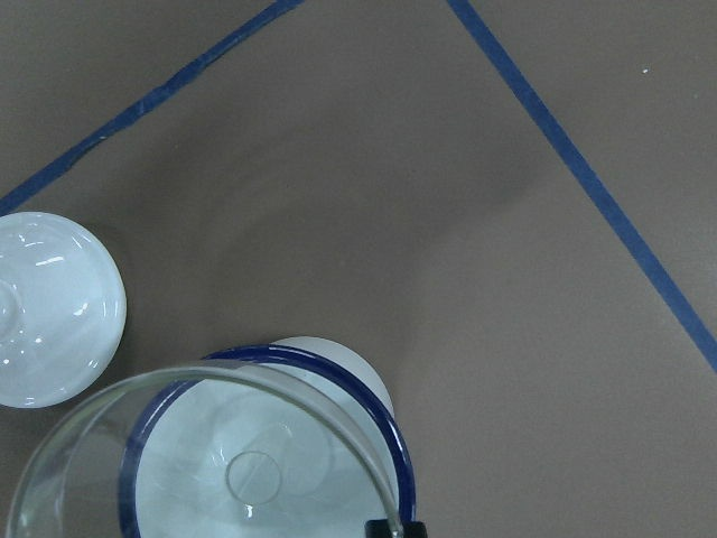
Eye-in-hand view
From the lens, pixel (450, 390) is about 286 mm away.
From the lens, pixel (359, 517) is about 199 mm away.
From the lens, pixel (679, 411) is about 278 mm away.
